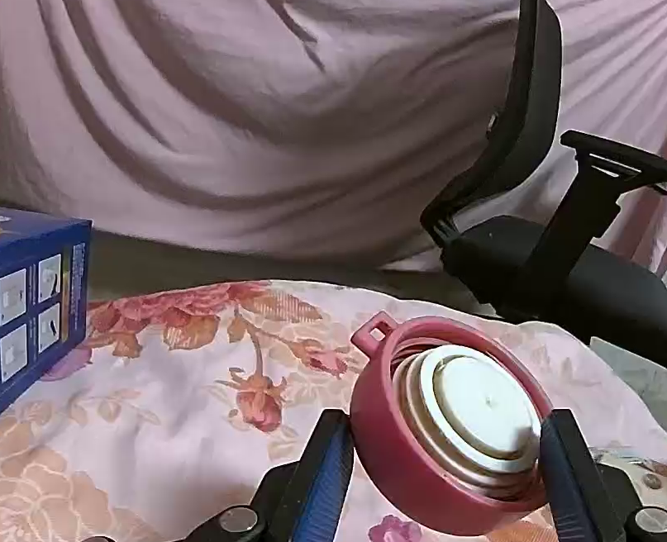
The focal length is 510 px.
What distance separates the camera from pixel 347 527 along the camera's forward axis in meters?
0.182

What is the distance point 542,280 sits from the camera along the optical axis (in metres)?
0.615

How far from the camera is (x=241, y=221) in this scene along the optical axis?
1041 millimetres

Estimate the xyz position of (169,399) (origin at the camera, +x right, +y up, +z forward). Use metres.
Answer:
(-0.079, -0.058, 0.225)

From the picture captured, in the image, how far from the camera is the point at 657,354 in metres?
0.597

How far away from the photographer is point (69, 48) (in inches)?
32.98

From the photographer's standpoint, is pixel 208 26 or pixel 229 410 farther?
pixel 208 26

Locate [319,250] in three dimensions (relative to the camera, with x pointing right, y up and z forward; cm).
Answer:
(-3.1, 4.3, 109.4)

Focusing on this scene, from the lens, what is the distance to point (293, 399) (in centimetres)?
25.6

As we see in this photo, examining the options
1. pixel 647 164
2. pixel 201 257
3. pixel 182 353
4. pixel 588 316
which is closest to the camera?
pixel 182 353

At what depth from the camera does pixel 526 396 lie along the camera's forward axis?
0.117m

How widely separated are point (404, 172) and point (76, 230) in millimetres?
862

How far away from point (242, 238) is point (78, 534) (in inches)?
36.57

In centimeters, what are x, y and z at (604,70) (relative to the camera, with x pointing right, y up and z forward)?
(62.7, 49.8, 102.7)

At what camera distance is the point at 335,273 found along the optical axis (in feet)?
3.807

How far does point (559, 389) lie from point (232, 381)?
0.221 meters

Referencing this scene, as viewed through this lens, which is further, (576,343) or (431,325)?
(576,343)

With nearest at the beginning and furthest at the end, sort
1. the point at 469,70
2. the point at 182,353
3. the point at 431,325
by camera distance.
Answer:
the point at 431,325 → the point at 182,353 → the point at 469,70

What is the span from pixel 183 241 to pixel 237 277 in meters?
0.167

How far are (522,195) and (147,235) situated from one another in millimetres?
839

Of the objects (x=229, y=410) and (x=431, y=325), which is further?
(x=229, y=410)

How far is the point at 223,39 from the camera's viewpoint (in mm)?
897

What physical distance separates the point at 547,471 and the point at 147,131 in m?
0.989
